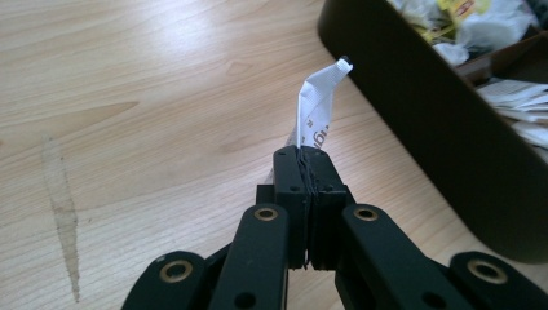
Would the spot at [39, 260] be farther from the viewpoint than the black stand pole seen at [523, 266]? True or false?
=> Black stand pole not visible.
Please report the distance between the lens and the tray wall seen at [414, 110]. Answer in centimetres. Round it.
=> 18 centimeters.
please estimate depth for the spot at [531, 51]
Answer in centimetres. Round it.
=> 21 centimeters.
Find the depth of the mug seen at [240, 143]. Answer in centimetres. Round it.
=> Can't see any mug.
